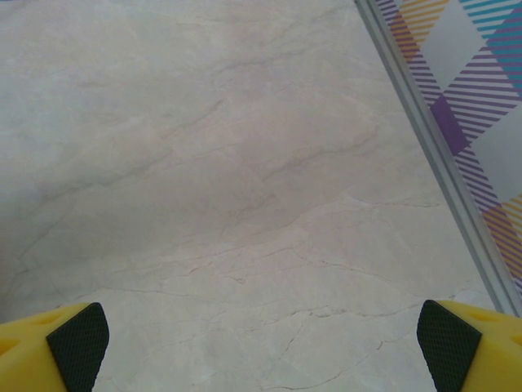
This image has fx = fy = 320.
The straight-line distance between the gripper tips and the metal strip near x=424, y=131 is 17.2 inches.
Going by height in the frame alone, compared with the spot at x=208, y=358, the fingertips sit higher.
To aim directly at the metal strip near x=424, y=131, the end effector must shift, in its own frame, down.
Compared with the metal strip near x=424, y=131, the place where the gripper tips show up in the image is lower.
